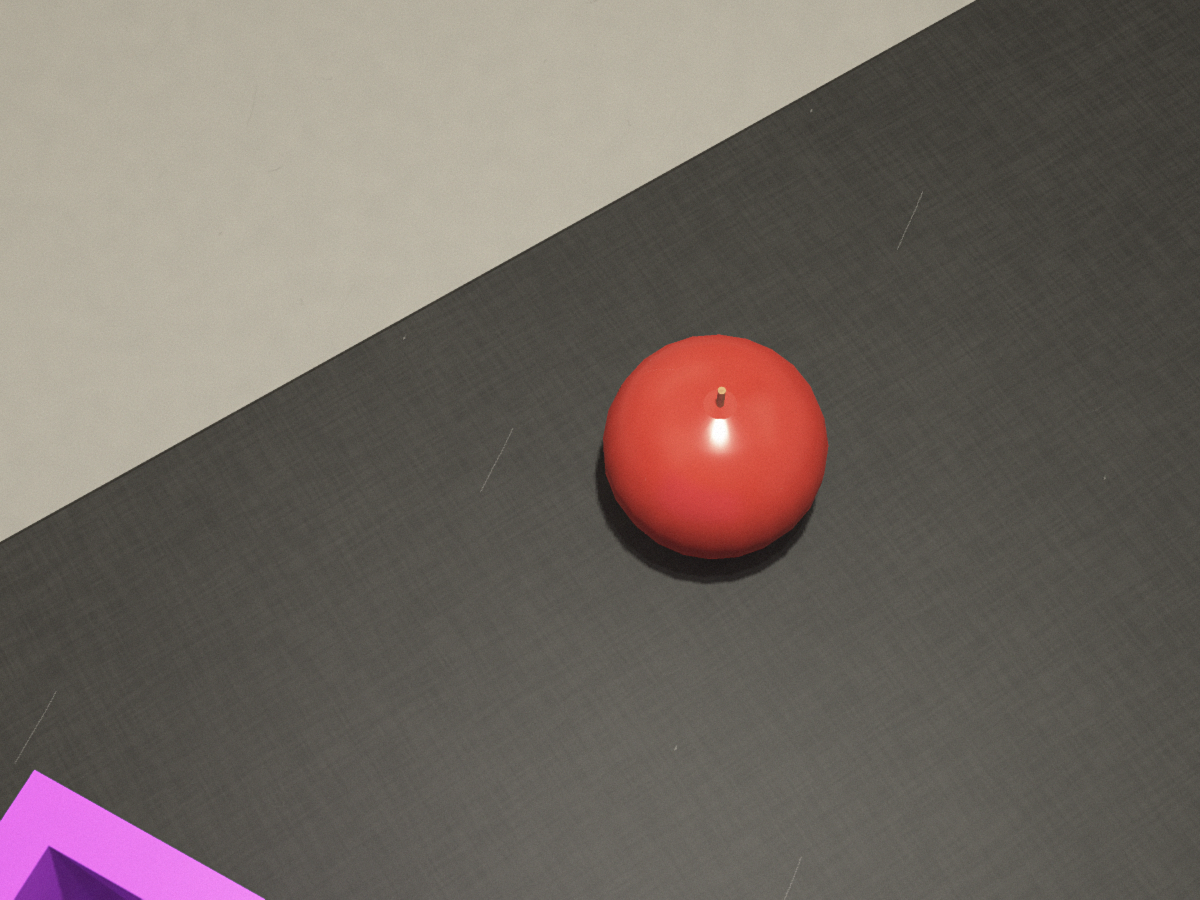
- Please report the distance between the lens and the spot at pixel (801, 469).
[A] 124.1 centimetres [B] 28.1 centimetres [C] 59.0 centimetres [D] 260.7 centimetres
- [C] 59.0 centimetres
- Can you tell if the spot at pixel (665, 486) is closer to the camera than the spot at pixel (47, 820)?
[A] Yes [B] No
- [B] No
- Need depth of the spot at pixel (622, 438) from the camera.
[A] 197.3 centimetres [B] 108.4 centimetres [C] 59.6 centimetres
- [C] 59.6 centimetres
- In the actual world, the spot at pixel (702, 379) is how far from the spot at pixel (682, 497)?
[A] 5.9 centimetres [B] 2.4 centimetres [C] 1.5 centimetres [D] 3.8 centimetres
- [D] 3.8 centimetres
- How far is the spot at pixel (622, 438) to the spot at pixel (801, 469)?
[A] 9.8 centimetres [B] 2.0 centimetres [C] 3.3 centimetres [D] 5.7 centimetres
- [D] 5.7 centimetres
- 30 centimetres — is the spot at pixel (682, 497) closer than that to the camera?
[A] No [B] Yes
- [A] No
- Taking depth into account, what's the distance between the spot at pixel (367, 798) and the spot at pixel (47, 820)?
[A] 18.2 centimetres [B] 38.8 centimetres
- [A] 18.2 centimetres
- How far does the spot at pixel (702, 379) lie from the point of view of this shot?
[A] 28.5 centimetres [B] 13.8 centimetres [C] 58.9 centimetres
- [C] 58.9 centimetres
